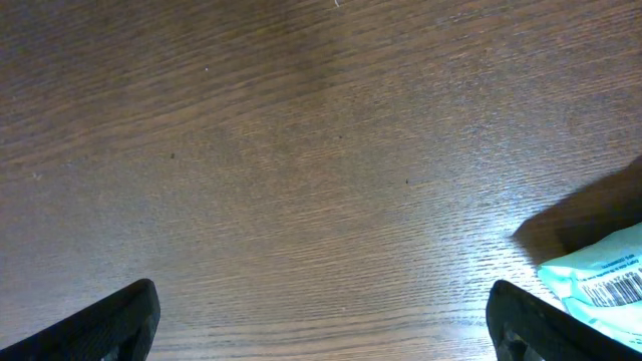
(1) How much does the wrist need to advance for the fingertips to be even with the barcode at (x=616, y=292), in cm? Round it. Format: JSON
Solution: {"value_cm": 5}
(2) Should the hand be moved left or right to match up with the barcode at (x=616, y=292)? Format: JSON
Solution: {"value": "right"}
(3) 8 cm forward along the gripper axis — would that still leave it short of the teal packet at (x=592, y=277)? Format: JSON
Solution: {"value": false}
